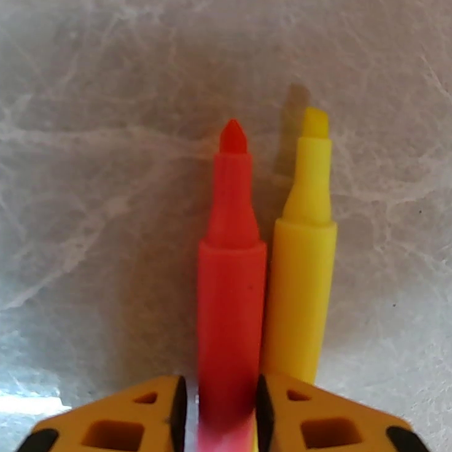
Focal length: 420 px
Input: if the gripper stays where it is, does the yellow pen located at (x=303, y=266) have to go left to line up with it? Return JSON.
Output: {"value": true}
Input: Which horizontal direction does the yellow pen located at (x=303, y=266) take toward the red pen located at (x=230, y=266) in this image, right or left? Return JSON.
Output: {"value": "left"}
